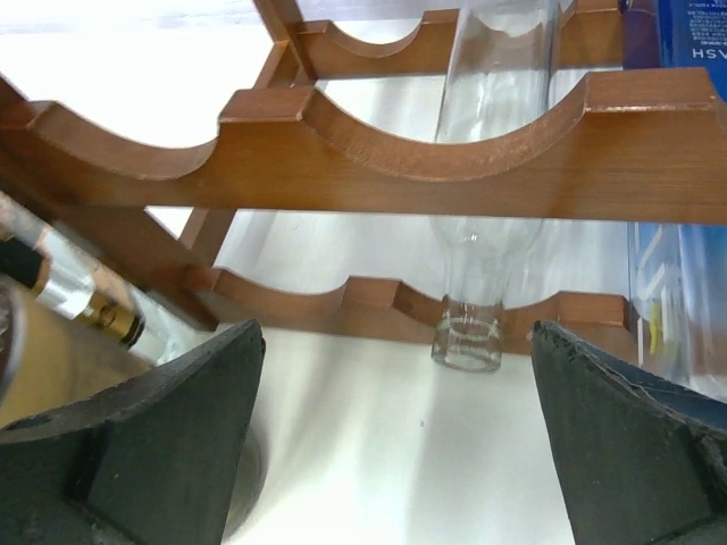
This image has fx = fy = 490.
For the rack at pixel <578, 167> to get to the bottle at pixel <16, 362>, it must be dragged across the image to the left.
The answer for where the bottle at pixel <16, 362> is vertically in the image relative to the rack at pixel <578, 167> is down.
